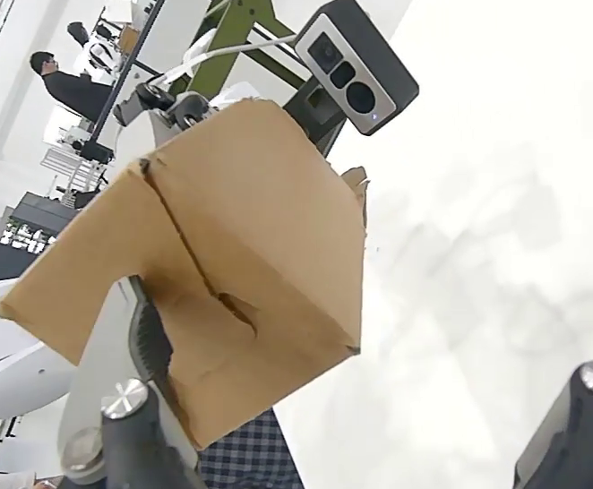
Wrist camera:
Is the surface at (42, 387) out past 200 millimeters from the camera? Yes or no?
yes

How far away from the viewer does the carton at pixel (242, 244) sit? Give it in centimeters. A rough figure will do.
Roughly 12 centimeters from the viewpoint.

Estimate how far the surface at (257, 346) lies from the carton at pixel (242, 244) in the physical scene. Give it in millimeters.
approx 36 millimeters

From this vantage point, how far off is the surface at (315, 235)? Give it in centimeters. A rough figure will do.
Roughly 16 centimeters.

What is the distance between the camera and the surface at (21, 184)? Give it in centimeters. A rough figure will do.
It's about 566 centimeters away.

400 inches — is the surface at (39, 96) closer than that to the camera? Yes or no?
yes

